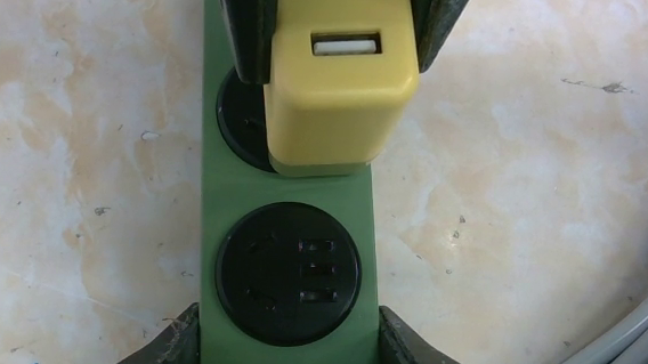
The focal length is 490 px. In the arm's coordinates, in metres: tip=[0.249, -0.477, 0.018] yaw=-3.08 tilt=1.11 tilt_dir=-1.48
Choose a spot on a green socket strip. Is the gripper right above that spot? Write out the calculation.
Green socket strip: pixel (242, 363)
Spot straight below the gripper: (292, 319)
Gap right in the image: about -0.011 m
Gap up in the image: about -0.014 m
Image right, in the arm's axes = (cos(yaw), sin(yaw)) = (cos(-3.08), sin(-3.08)) = (-0.998, -0.062)
Image up, in the arm's axes = (-sin(yaw), cos(yaw)) = (0.062, -0.998)
Move = gap right * image right + gap up * image up = -0.011 * (-0.998, -0.062) + (-0.014) * (0.062, -0.998) = (0.010, 0.015) m
Target = tip + move = (0.249, -0.477) + (0.010, 0.015) = (0.259, -0.462) m
Distance to move = sqrt(0.010^2 + 0.015^2) = 0.018 m
Lined up (within 0.02 m)? 0.018 < 0.02, so yes
